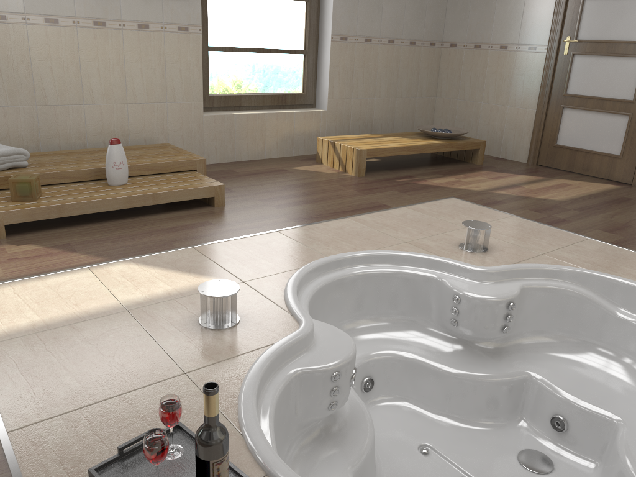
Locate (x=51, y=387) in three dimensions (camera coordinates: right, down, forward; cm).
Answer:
(-77, 43, 160)

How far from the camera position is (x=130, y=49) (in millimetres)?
3903

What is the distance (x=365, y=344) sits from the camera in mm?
2687

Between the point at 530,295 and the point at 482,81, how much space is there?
136 inches

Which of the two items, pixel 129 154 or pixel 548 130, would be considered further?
pixel 548 130

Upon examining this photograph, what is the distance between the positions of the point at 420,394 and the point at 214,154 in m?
2.76

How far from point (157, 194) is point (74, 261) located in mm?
765

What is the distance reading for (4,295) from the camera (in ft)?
7.00

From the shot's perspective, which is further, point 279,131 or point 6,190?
point 279,131

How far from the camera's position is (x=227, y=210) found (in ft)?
10.9

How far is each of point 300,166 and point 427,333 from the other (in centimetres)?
231

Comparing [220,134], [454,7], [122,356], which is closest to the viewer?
[122,356]

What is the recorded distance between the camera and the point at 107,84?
3879 millimetres

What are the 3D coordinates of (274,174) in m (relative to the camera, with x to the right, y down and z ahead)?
(-0.34, -0.50, 4.32)

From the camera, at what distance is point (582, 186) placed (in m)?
4.44

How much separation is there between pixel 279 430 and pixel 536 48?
4513 millimetres

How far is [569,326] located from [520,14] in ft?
11.5

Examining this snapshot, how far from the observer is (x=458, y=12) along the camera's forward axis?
559 centimetres

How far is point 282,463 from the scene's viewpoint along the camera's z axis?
133cm

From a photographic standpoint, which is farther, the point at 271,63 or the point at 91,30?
the point at 271,63

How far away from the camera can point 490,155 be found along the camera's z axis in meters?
5.58

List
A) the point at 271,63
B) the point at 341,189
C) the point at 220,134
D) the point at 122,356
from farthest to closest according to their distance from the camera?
the point at 271,63 > the point at 220,134 > the point at 341,189 > the point at 122,356

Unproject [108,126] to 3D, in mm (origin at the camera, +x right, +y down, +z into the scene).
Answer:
(-1510, -807, 3966)
